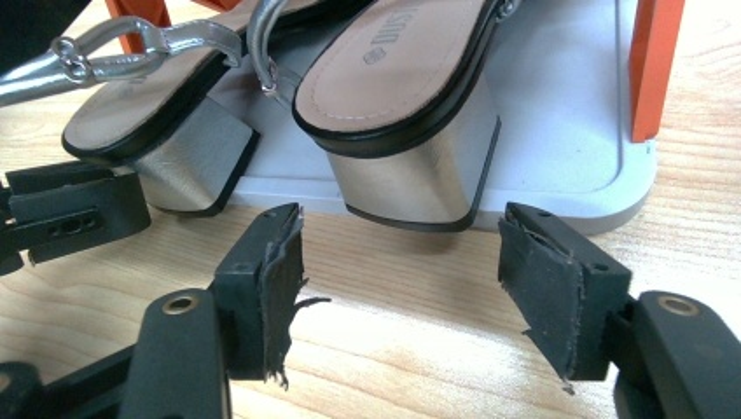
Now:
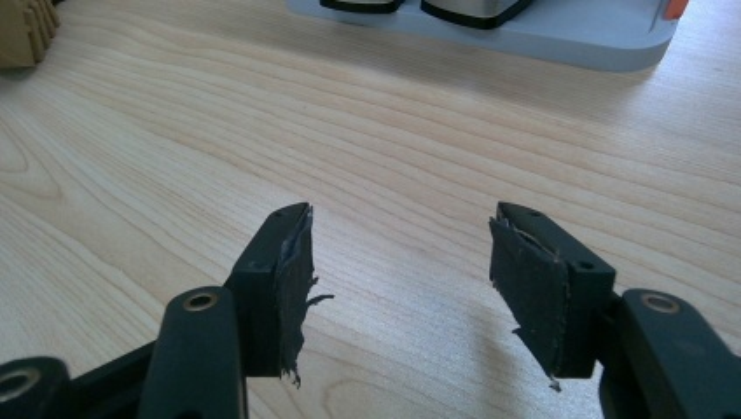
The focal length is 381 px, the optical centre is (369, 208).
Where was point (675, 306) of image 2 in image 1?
on the gripper
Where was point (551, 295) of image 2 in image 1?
on the gripper
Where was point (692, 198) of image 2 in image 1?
out of view
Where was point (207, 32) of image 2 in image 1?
[80, 255]
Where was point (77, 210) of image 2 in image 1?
out of view
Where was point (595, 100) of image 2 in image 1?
hidden
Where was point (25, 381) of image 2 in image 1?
on the gripper
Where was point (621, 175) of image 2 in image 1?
out of view
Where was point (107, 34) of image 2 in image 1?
out of view
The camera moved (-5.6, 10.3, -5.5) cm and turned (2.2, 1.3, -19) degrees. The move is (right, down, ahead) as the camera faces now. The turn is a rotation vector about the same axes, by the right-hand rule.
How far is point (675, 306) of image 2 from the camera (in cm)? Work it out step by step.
Same point in image 1: it moves with the camera, so can't triangulate
Depth: about 6.4 cm
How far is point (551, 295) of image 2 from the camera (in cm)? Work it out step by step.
Same point in image 1: it moves with the camera, so can't triangulate
Depth: about 7.4 cm
